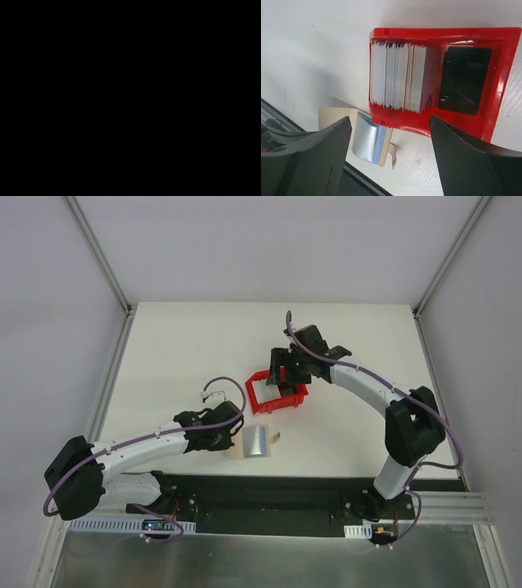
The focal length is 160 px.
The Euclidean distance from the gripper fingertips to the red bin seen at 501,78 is 11.2 centimetres.
